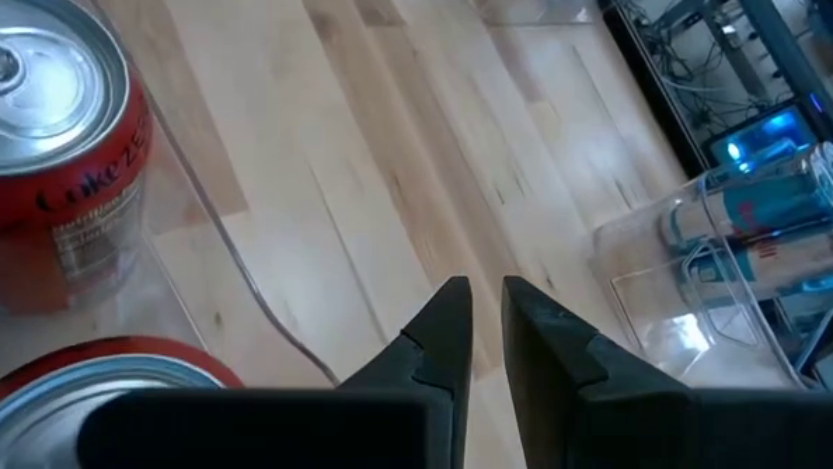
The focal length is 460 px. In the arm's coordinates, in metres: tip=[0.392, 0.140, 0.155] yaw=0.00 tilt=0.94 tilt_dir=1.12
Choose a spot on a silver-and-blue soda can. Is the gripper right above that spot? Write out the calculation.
Silver-and-blue soda can: pixel (760, 207)
Where the gripper would land: (301, 369)
Gap right in the picture ≈ 0.347 m
Gap up in the picture ≈ 0.147 m
Picture right, in the arm's axes = (cos(yaw), sin(yaw)) = (cos(0.00), sin(0.00)) = (1.000, 0.000)
Picture up, in the arm's axes = (-sin(yaw), cos(yaw)) = (0.000, 1.000)
Move = gap right · picture right + gap up · picture up = 0.347 · (1.000, 0.000) + 0.147 · (0.000, 1.000) = (0.347, 0.147) m
Goal = tip + move = (0.392, 0.140) + (0.347, 0.147) = (0.739, 0.287) m
Length of the move = √(0.347² + 0.147²) = 0.377 m
Lined up (within 0.02 m)? 0.377 ≥ 0.02, so no
